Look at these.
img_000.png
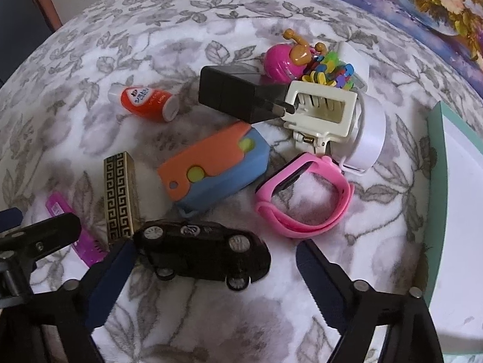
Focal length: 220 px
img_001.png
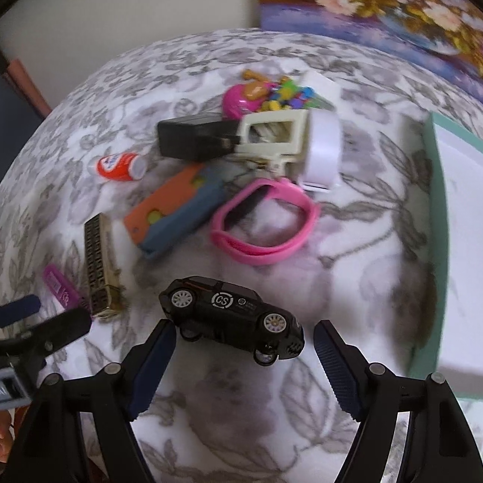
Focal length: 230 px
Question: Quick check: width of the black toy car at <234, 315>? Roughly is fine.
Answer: 3 cm

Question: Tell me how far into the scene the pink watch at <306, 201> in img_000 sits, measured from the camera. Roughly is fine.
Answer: 13 cm

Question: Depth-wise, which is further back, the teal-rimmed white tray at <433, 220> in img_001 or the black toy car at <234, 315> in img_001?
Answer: the teal-rimmed white tray

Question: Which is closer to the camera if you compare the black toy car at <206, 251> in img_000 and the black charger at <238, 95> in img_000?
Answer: the black toy car

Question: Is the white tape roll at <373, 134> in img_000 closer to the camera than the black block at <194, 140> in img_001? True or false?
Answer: true

